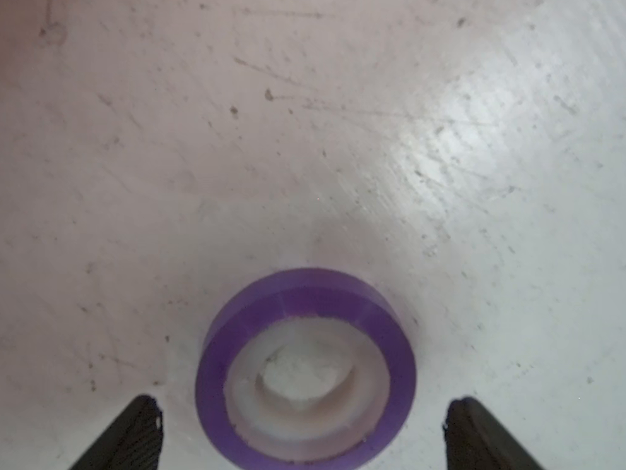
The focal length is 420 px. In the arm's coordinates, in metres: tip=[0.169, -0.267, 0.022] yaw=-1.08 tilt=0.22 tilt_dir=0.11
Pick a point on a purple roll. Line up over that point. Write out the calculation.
Purple roll: pixel (305, 386)
Going straight down, the gripper lands at: (295, 379)
Error right in the picture ≈ 0.003 m
Error up in the picture ≈ -0.003 m
Picture right, in the arm's axes = (cos(yaw), sin(yaw)) = (cos(-1.08), sin(-1.08)) = (0.471, -0.882)
Picture up, in the arm's axes = (-sin(yaw), cos(yaw)) = (0.882, 0.471)
Move = error right × picture right + error up × picture up = 0.003 × (0.471, -0.882) + (-0.003) × (0.882, 0.471) = (-0.001, -0.004) m
Goal = tip + move = (0.169, -0.267) + (-0.001, -0.004) = (0.168, -0.271) m
Distance to move = √((-0.001)² + (-0.004)²) = 0.004 m
Lined up to begin with (within 0.02 m)? 0.004 < 0.02, so yes
